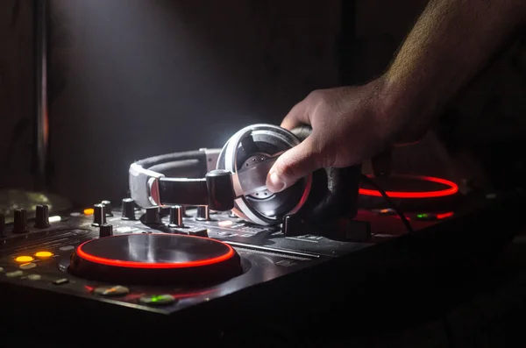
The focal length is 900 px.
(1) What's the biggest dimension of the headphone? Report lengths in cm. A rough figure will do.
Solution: Around 22 centimeters.
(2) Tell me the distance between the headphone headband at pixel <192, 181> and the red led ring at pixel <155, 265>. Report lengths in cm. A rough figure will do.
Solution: Around 15 centimeters.
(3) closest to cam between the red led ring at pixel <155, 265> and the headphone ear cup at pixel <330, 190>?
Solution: The red led ring.
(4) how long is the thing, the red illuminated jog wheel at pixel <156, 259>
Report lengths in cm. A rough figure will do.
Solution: Around 13 centimeters.
